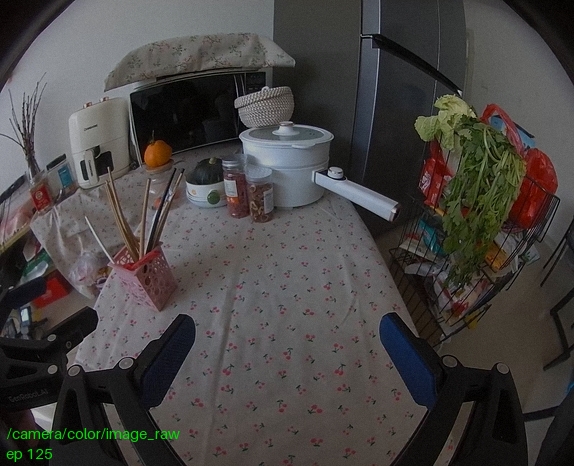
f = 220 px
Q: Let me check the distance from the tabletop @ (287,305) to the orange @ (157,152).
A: I get 19.4 inches.
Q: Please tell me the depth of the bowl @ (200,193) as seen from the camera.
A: Around 20.2 inches.
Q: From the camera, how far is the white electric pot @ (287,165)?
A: It's roughly 18.1 inches from the lens.
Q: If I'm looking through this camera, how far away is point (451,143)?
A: Maybe 10.7 inches.
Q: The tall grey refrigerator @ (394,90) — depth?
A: 19.2 inches or so.
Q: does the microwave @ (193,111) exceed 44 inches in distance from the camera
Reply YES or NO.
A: NO.
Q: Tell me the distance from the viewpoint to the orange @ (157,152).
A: It's 17.9 inches away.
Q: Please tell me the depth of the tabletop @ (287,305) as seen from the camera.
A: The camera is 13.7 inches from the tabletop @ (287,305).
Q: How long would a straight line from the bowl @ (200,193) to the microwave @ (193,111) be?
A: Straight line: 11.9 inches.
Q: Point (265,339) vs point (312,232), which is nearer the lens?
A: point (265,339)
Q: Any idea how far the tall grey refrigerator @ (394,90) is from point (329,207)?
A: Best guess: 17.6 inches.
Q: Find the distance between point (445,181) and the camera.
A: 13.6 inches from the camera.
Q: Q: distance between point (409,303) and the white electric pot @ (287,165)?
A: I'd say 18.7 inches.
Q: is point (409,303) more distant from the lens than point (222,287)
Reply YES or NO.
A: YES.
